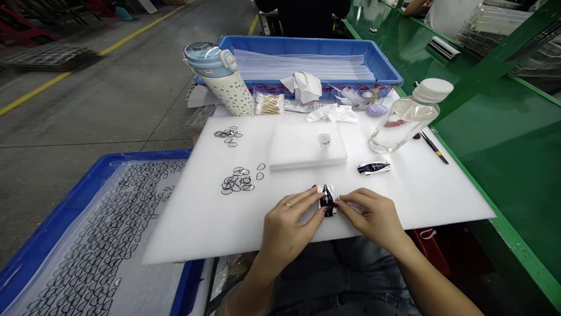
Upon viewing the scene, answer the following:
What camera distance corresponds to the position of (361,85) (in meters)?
0.346

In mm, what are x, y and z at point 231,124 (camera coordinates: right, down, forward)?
(-112, -112, 410)

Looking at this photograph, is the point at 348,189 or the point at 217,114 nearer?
the point at 348,189

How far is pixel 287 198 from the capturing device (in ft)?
0.774

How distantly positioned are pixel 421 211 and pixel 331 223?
0.544ft

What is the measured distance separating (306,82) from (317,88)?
32 mm

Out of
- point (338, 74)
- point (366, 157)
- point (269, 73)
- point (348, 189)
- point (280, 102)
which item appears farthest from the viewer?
point (269, 73)

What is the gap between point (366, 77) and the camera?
0.446 metres

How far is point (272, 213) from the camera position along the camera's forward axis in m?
0.211

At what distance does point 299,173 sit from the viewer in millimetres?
289

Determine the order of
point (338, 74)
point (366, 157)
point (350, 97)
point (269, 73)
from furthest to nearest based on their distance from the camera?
point (269, 73), point (338, 74), point (350, 97), point (366, 157)

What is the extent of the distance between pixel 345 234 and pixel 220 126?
41.1cm

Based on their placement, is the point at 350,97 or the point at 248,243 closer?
the point at 248,243

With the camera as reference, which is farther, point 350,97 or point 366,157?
point 350,97

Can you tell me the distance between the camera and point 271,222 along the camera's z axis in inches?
7.79

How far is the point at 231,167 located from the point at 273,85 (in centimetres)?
29.6

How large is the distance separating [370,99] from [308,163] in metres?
0.329

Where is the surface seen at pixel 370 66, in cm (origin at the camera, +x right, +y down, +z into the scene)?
(34.1, -47.6, 46.8)

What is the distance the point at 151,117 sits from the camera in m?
1.771

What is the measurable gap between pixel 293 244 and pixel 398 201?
0.196 m

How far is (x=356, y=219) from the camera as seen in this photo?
0.183 metres

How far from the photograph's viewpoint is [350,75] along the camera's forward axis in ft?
1.522

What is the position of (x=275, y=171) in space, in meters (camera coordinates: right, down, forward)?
(-0.006, 0.035, 0.300)
